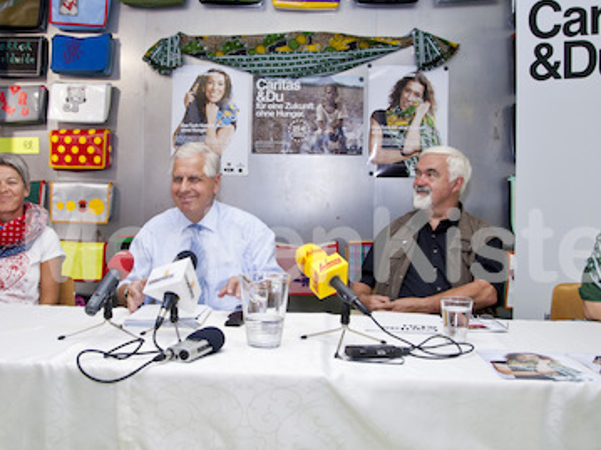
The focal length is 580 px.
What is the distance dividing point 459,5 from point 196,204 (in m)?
2.15

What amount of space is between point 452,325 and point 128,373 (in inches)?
34.2

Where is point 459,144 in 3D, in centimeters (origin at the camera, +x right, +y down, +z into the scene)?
(94, -47, 353)

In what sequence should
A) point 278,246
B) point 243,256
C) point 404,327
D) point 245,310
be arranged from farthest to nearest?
1. point 278,246
2. point 243,256
3. point 404,327
4. point 245,310

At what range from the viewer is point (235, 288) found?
2.00 meters

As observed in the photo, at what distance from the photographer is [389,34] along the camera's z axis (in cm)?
355

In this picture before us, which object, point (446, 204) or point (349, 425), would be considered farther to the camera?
point (446, 204)

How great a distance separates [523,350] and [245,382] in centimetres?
72

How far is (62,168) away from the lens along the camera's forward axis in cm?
352

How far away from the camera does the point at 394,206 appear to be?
354cm

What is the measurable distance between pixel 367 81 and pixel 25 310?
244cm

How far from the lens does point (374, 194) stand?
11.6 feet

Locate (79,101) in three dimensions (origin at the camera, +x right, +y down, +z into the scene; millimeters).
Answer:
(-1367, -763, 3499)

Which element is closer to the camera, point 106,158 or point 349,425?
point 349,425

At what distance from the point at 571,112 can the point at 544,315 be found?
105cm

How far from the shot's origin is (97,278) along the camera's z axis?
3504 mm

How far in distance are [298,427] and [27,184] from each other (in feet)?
6.24

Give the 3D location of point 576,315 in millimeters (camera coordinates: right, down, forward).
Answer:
(1121, 372, 2424)

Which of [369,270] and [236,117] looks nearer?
[369,270]

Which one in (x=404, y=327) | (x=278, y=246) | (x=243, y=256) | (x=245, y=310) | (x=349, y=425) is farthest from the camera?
(x=278, y=246)

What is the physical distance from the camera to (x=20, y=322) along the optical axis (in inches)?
64.0

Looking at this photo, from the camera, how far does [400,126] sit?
3.52m

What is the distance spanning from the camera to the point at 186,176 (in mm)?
2332
